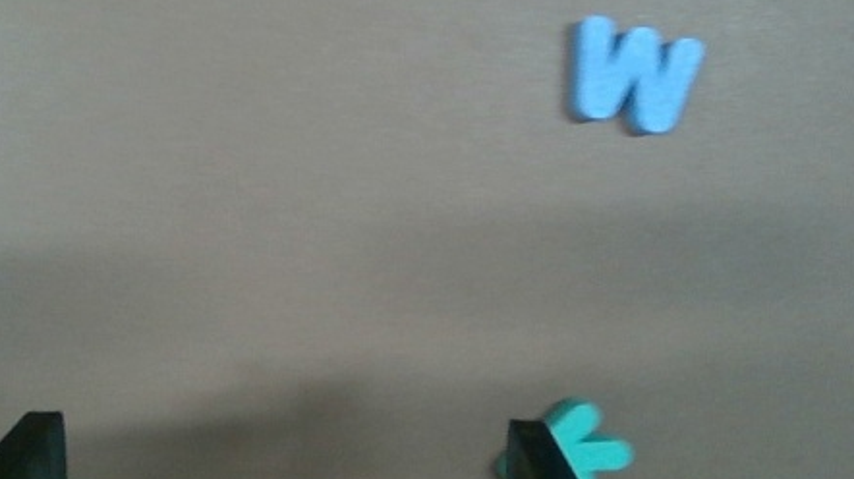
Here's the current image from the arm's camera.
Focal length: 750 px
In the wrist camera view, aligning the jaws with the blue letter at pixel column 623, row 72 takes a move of 98 mm to the right and 87 mm up.
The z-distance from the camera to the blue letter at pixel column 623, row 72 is 228 mm.
